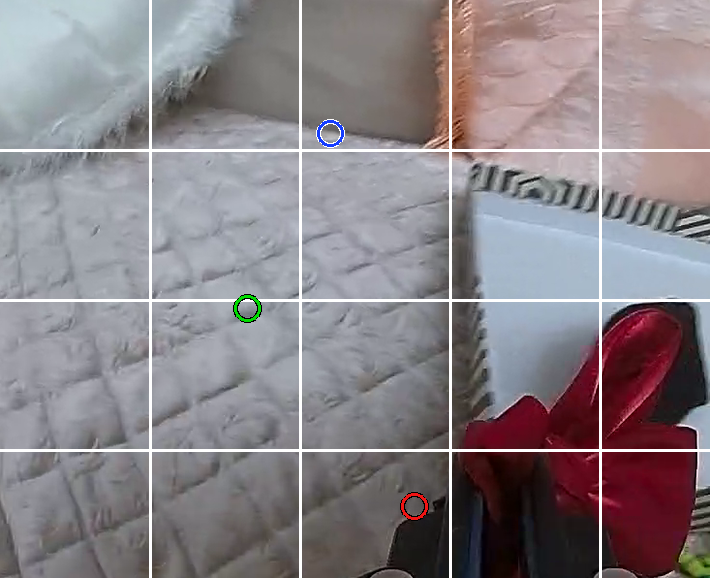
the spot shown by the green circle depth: 29.2 cm
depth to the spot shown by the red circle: 20.9 cm
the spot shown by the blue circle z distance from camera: 50.3 cm
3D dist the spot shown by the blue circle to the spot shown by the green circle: 25.6 cm
